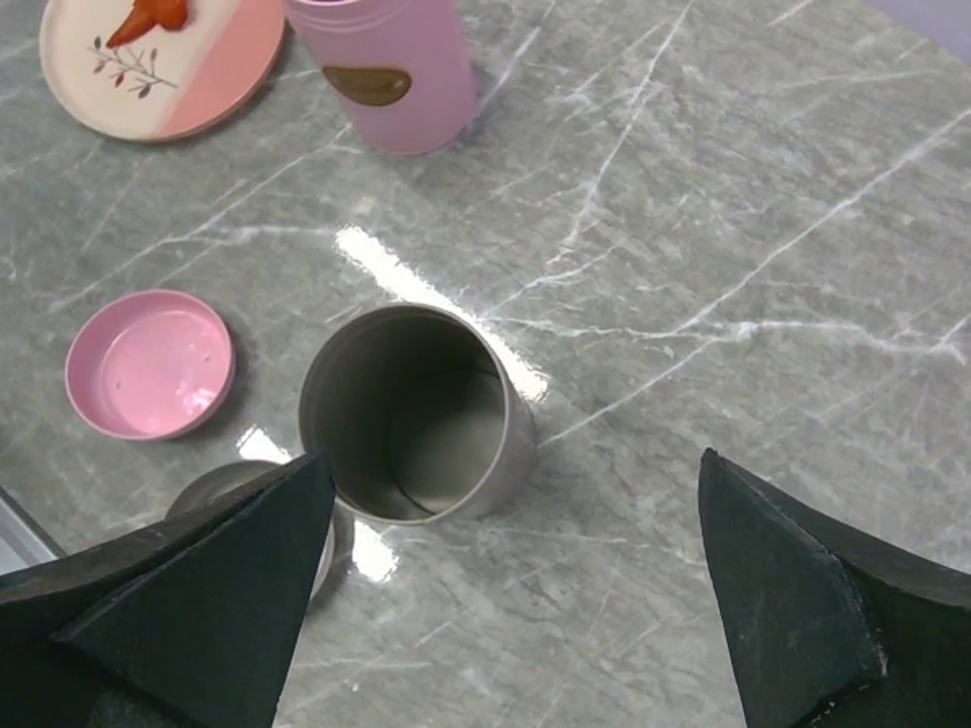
[INFO] viewer distance to the grey cup at column 415, row 412: 45.7 cm
[INFO] required lateral move for the grey cup at column 415, row 412: left
